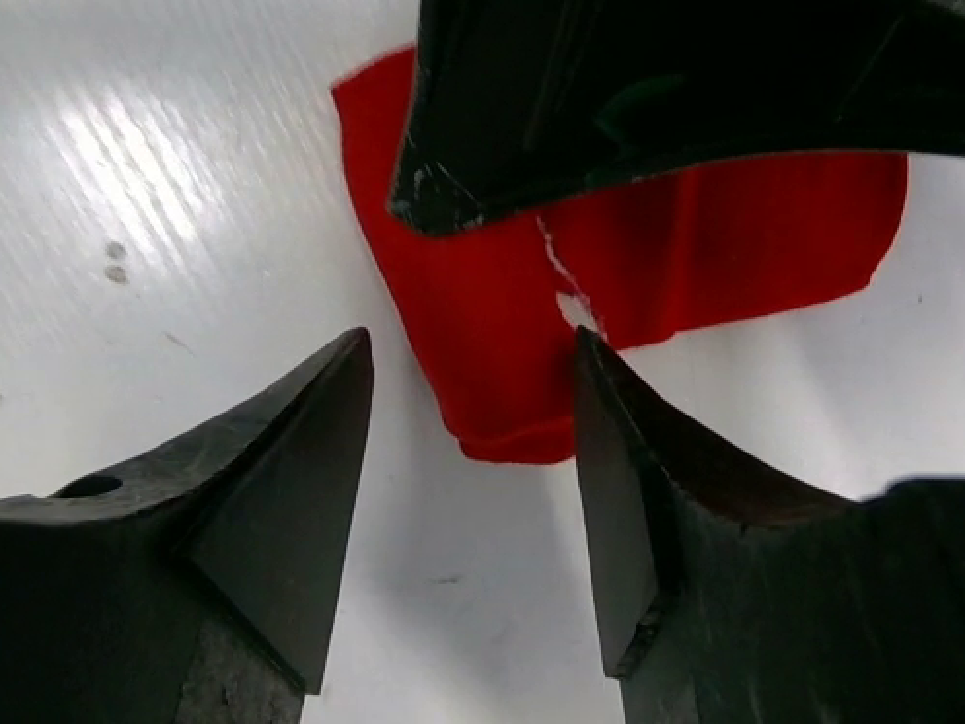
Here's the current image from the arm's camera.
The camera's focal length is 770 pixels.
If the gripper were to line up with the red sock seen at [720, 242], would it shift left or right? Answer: Right
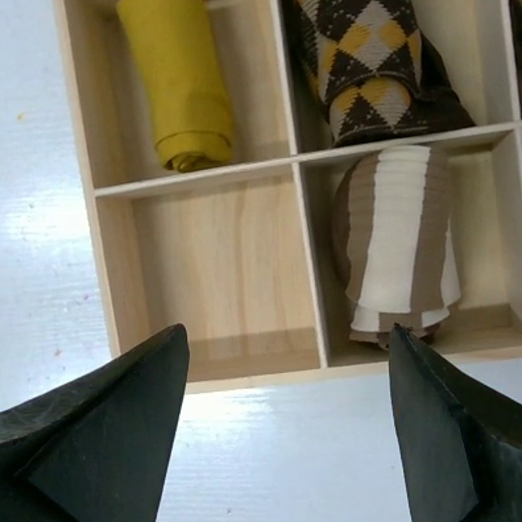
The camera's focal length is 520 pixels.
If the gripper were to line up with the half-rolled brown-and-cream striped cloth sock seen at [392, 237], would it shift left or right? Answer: Right
